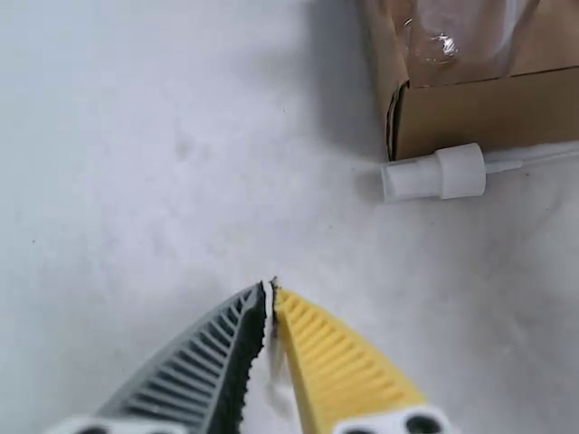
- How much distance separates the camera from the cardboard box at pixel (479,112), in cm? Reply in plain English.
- The range from the camera to the cardboard box at pixel (479,112) is 15.6 cm.
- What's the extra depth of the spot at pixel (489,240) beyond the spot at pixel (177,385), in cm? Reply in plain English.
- How much farther the spot at pixel (489,240) is than the spot at pixel (177,385) from the camera: 7.8 cm.
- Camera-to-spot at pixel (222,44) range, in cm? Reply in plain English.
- In this image, the depth of the spot at pixel (222,44) is roughly 24.0 cm.
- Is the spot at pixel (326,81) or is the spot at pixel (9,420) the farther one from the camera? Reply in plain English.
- Comparing the spot at pixel (9,420) and the spot at pixel (326,81), the more distant object is the spot at pixel (326,81).
